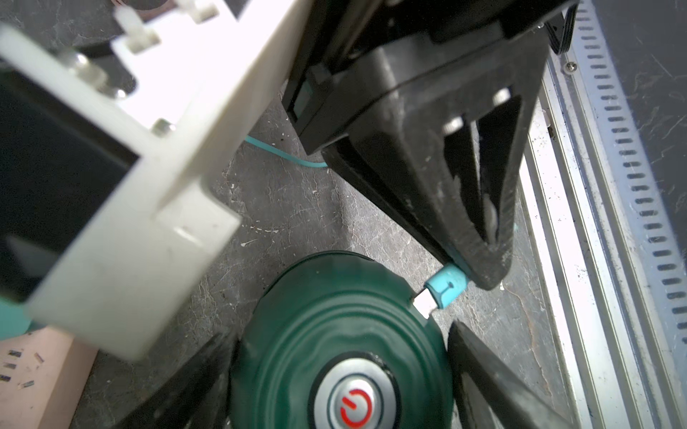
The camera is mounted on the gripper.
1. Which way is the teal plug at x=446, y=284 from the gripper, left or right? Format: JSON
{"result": "right"}
